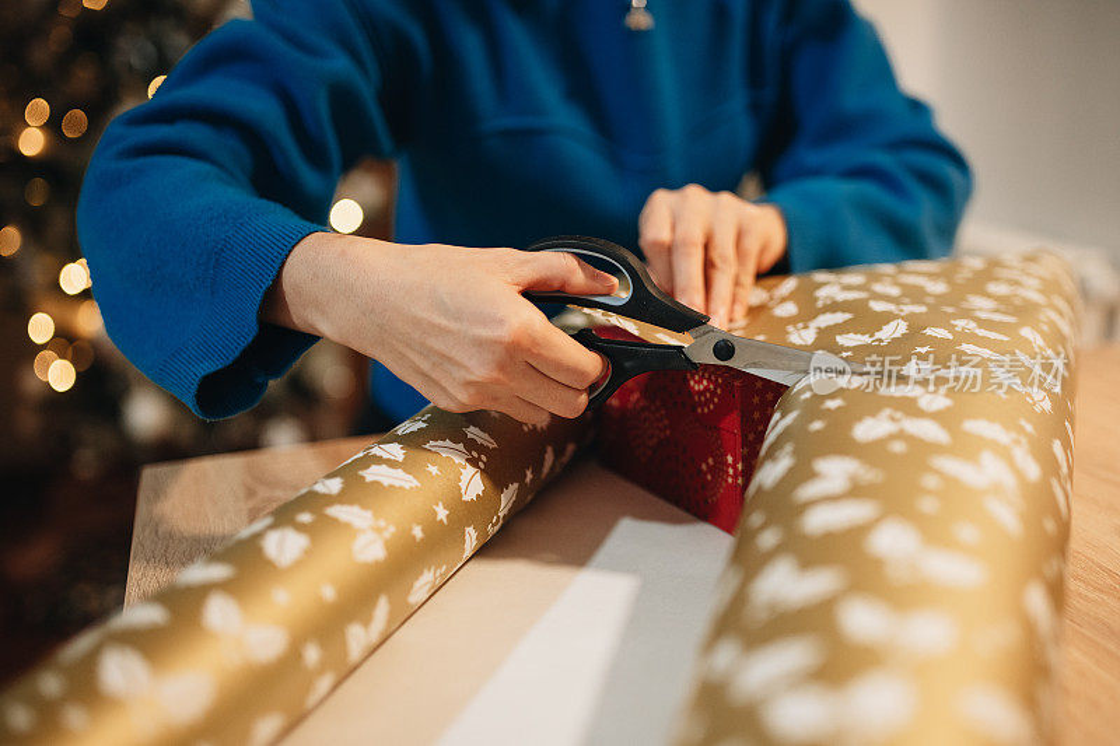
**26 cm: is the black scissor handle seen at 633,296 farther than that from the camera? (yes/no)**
Yes

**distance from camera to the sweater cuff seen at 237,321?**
I'd say 50.7 cm.

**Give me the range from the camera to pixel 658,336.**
I'd say 49.9 cm.

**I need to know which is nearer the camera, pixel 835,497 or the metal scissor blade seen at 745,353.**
It looks like pixel 835,497 is nearer.

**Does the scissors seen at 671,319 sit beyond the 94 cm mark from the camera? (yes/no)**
No

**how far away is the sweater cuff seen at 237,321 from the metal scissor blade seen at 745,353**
Roughly 27.4 cm in a straight line.

